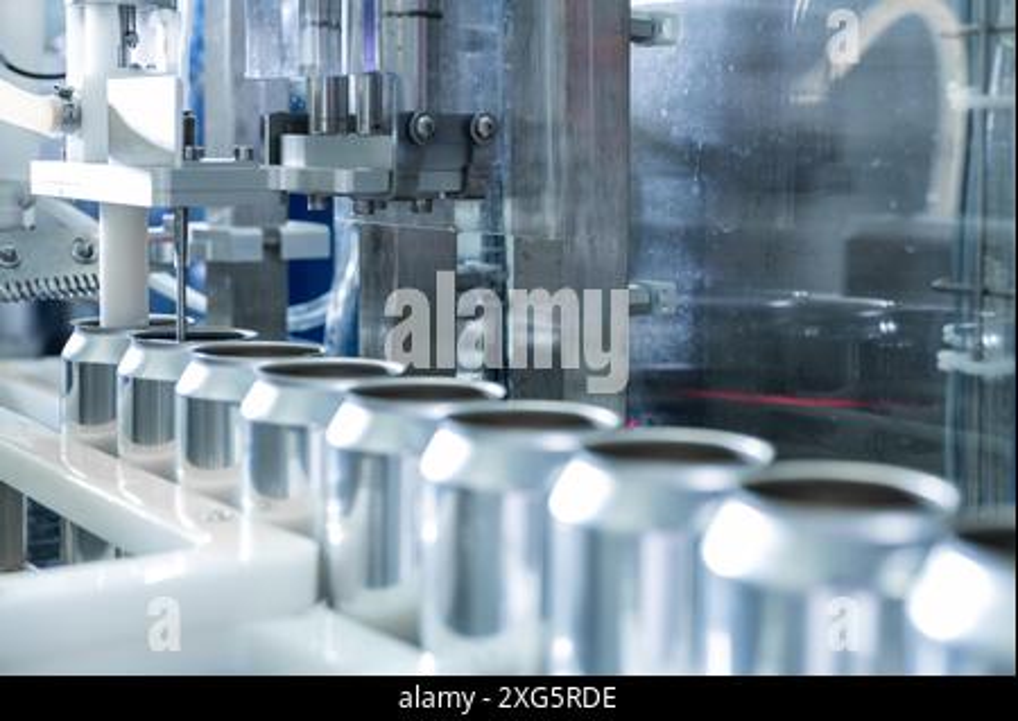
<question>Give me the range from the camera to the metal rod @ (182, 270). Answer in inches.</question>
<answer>Roughly 39.6 inches.</answer>
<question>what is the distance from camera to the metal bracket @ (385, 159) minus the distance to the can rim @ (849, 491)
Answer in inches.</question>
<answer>Roughly 12.8 inches.</answer>
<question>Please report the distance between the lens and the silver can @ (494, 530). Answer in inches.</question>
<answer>Roughly 28.4 inches.</answer>
